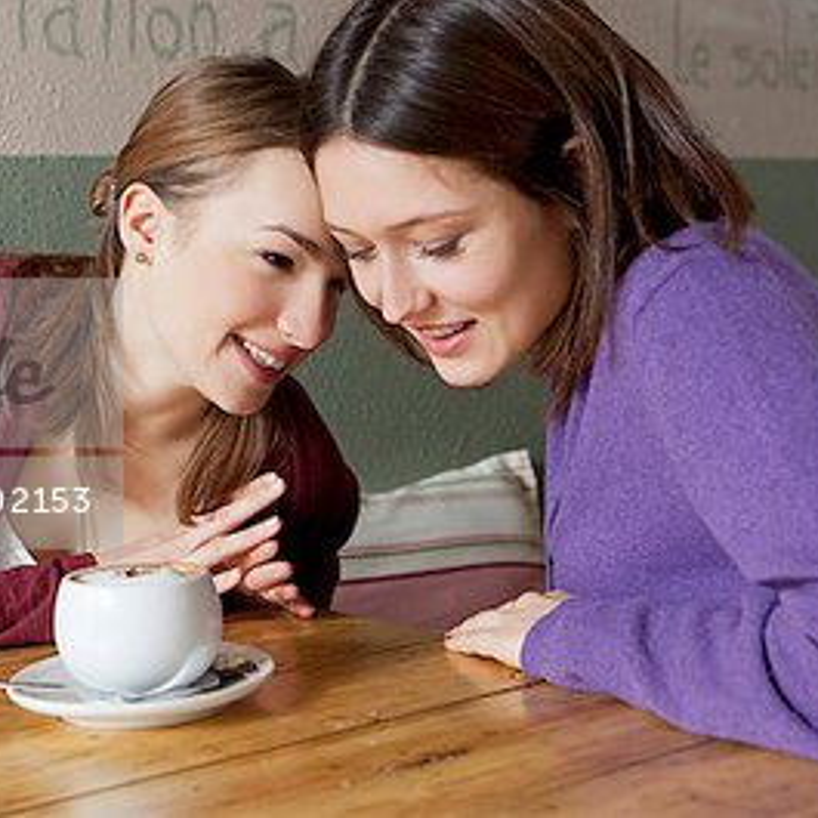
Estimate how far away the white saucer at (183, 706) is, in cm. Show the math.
Endpoints: (0, 686), (275, 662)
Physical size ≈ 17.1 cm
Size in the image = √((275 - 0)² + (686 - 662)²) = 276 px
Focal length ≈ 1670 px
Distance from the camera = focal length × physical size / size in the image = 1670 × 17.1 / 276 = 103.5 cm
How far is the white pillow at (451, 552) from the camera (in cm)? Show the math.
Endpoints: (335, 591), (542, 525)
Physical size ≈ 27.9 cm
Size in the image = √((542 - 335)² + (591 - 525)²) = 217 px
Distance from the camera = focal length × physical size / size in the image = 1670 × 27.9 / 217 = 214.7 cm
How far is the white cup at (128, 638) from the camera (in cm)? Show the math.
Endpoints: (53, 630), (223, 630)
Physical size ≈ 10.1 cm
Size in the image = 223 - 53 = 170 px
Distance from the camera = focal length × physical size / size in the image = 1670 × 10.1 / 170 = 99.2 cm
